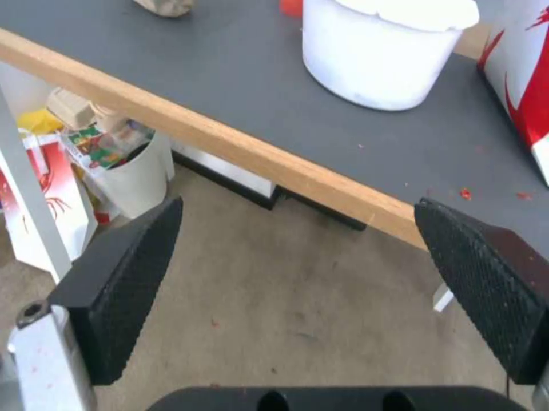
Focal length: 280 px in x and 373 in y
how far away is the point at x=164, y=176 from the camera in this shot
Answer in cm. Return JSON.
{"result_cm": 126.1}
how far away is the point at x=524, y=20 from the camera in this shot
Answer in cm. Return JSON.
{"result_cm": 34.0}
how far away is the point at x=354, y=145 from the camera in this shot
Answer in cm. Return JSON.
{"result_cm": 30.7}
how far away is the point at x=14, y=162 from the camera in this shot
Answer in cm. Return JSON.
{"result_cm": 69.9}
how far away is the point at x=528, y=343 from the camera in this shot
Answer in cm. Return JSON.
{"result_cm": 6.9}
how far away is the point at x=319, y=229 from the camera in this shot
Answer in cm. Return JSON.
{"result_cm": 129.7}
